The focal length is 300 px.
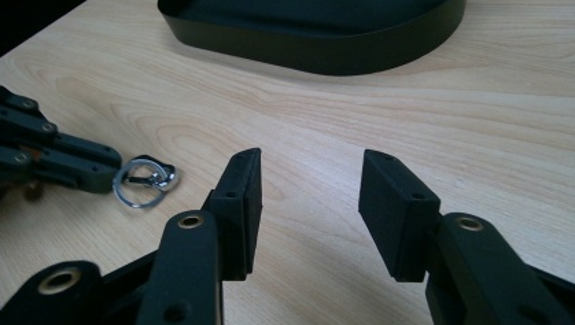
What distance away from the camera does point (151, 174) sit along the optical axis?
0.628 feet

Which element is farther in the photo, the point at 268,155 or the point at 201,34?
the point at 201,34

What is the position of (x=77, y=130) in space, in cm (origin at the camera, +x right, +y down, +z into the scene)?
(-18.0, -2.7, 25.5)

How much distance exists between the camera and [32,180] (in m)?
0.168

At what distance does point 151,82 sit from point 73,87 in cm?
10.7

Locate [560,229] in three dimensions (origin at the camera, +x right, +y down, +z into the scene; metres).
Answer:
(0.109, 0.027, 0.118)

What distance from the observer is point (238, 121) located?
0.678ft

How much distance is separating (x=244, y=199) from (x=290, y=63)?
16.9 centimetres

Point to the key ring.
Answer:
[137, 184]

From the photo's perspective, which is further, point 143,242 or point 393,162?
point 143,242

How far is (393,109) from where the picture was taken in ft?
0.581

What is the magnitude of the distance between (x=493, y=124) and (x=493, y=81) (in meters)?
0.033

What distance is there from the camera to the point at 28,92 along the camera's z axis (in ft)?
1.084

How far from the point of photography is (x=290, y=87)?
0.214 meters

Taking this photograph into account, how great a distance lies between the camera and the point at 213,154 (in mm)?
194

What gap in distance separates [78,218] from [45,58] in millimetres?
307

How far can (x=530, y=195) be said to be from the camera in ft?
0.421

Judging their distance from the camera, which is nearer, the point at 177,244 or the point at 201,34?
the point at 177,244
